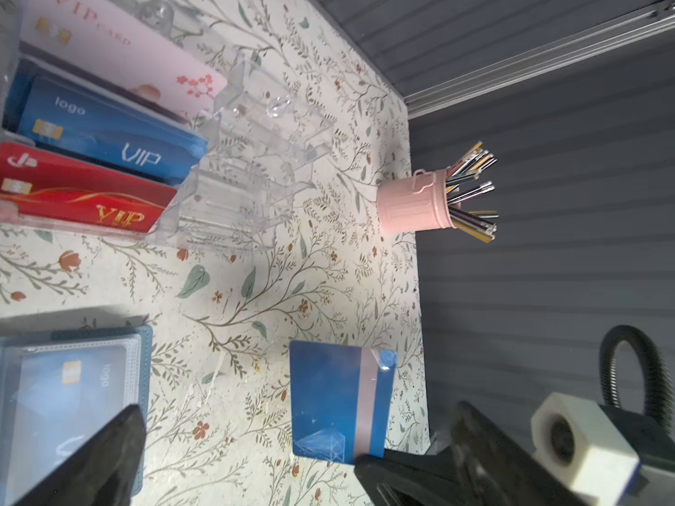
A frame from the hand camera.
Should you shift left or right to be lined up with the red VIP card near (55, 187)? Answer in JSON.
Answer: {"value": "left"}
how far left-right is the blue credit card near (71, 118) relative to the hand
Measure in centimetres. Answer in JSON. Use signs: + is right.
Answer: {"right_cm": -10.7}
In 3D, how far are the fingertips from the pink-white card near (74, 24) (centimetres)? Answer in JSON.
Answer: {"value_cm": 17.4}
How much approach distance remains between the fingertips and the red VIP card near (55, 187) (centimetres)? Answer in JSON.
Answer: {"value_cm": 10.1}
